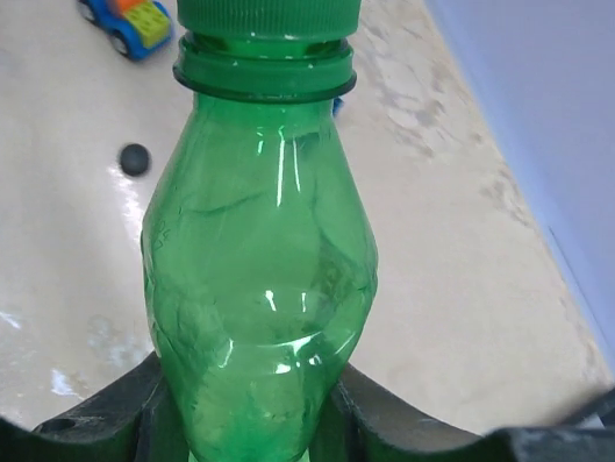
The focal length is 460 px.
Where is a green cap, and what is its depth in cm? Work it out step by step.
Location: (313, 20)
Edges: (179, 19), (358, 19)
Apparent span = 358 - 179 = 179 px
Real span ~ 2.9 cm
Distance from the camera = focal length * real span / apparent span = 460 * 2.9 / 179 = 7.5 cm
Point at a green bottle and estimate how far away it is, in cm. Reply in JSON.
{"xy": [259, 248], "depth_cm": 8.3}
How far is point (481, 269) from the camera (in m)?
0.517
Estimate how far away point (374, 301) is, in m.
0.473
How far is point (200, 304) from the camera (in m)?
0.086
